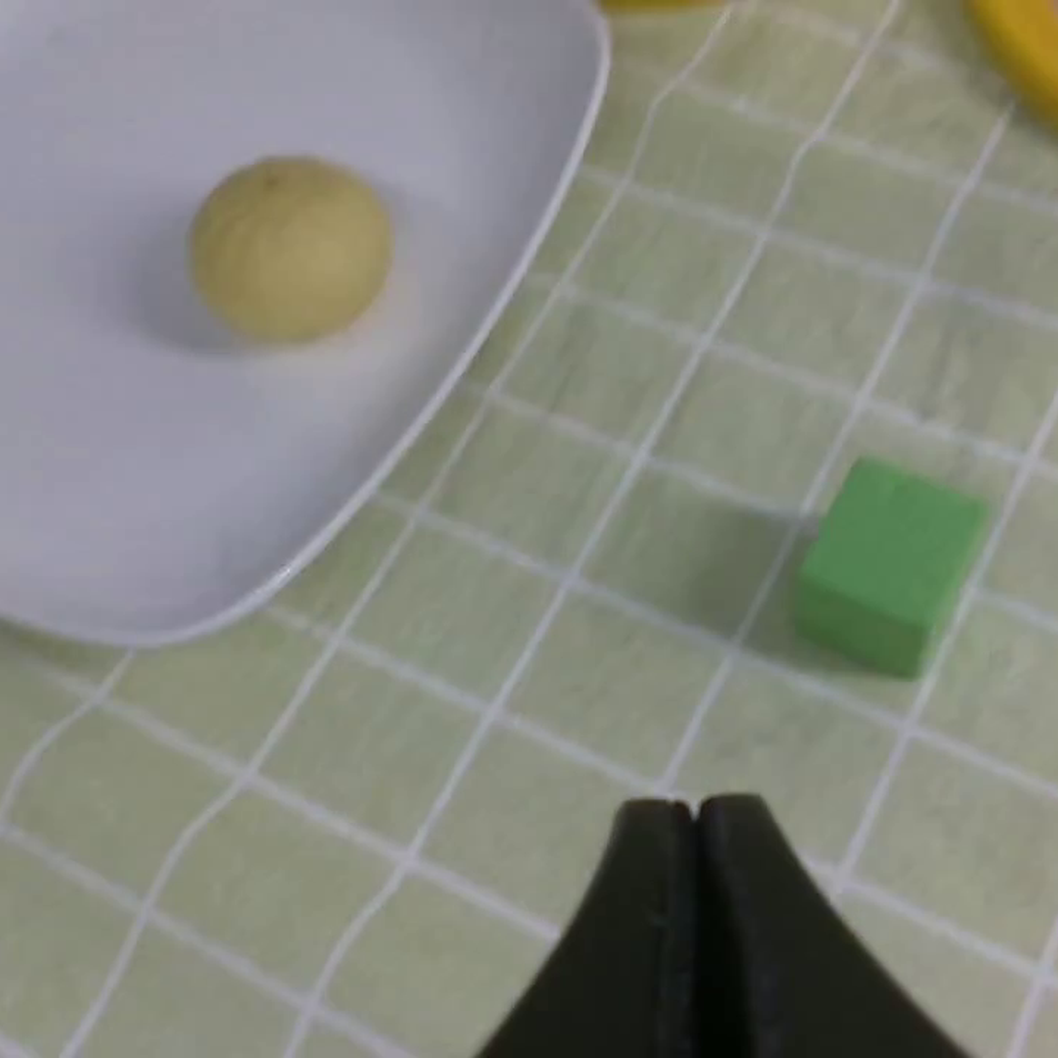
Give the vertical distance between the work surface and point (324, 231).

3.9cm

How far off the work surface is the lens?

32.3cm

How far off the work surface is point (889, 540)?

3.5cm

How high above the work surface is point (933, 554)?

3.5cm

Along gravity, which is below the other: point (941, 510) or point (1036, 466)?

point (1036, 466)

